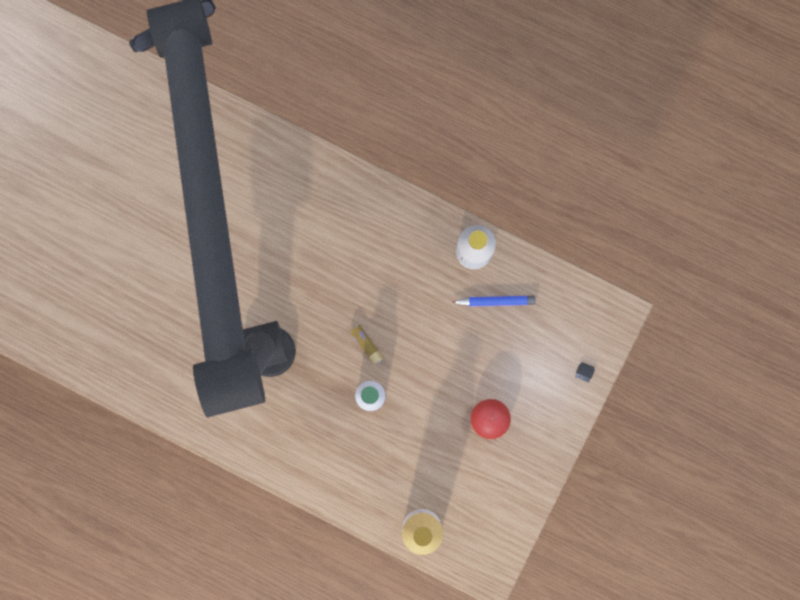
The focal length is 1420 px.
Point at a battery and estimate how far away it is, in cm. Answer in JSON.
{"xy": [367, 344], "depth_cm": 239.2}
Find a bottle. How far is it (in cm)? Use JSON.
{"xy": [422, 531], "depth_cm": 219.7}
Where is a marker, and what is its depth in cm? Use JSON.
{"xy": [497, 301], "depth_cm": 240.2}
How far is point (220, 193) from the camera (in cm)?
179.6
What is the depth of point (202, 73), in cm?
186.3
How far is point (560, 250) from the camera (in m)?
3.28
